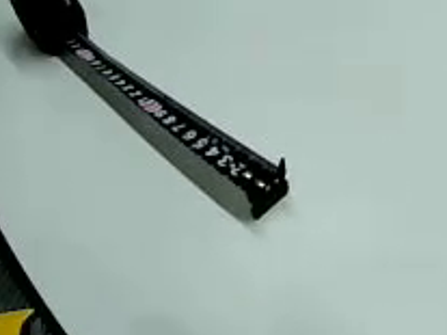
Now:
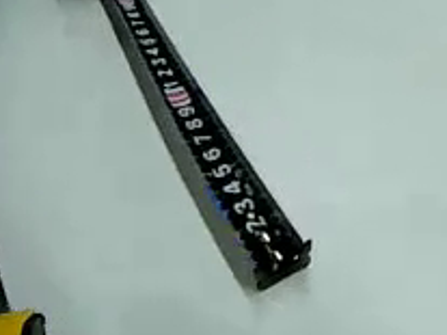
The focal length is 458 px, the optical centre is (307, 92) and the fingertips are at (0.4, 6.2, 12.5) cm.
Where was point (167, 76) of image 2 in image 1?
[139, 95]
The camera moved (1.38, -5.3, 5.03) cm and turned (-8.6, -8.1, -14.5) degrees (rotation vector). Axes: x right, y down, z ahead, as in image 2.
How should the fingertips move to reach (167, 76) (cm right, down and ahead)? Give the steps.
In image 1: (139, 95)
Lens distortion: small
With the camera's turn undone = (139, 95) rotated by (8.6, 8.1, 14.5) degrees = (220, -6)
Disparity in y = -6 - 76 = -82 px
Pixels from centre = -6 - 92 = -98 px
Depth = (focal length * move down - pixels from centre * move ahead) / disparity = (458 * (-5.3) - (-98) * 5.03) / (-82) = (-2427.4 - (-492.94)) / (-82) = -1934.46 / (-82) = 23.6 cm
Right of the camera ≈ -7.5 cm
Down from the camera ≈ -0.8 cm
Offset = (right, down, depth) - fingertips = (-7.5, -0.8, 23.6) - (0.4, 6.2, 12.5) = (-7.9, -7.0, 11.1) cm
Between the fingers? no
